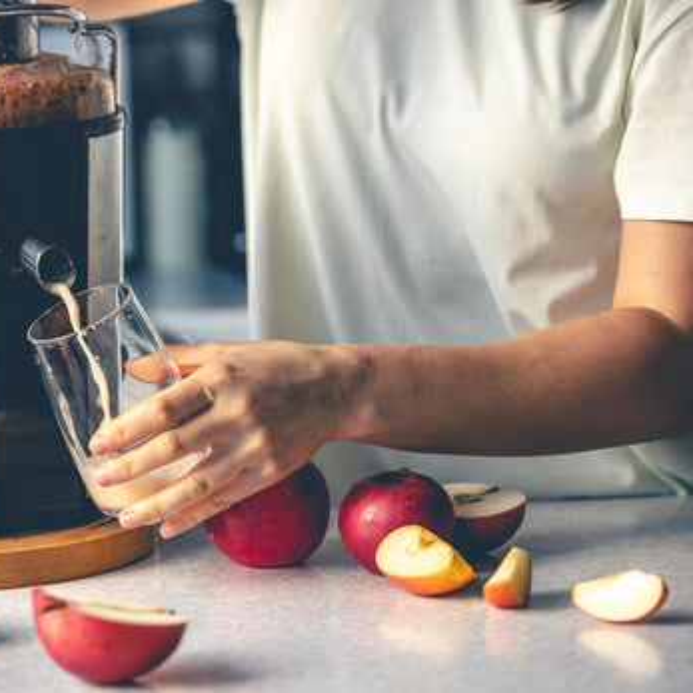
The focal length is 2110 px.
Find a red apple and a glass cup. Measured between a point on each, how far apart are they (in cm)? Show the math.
Red apple: pixel (104, 634), depth ≈ 111.5 cm
Glass cup: pixel (102, 380), depth ≈ 121.2 cm
Difference in the image plane ≈ 13.3 cm
Depth difference = 121.2 − 111.5 = 9.7 cm
Total distance = √(difference in the image plane² + depth difference²) = √(13.3² + 9.7²) = 16.5 cm
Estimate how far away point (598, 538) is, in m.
1.387
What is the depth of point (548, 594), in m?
1.270
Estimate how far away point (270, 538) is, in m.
1.303
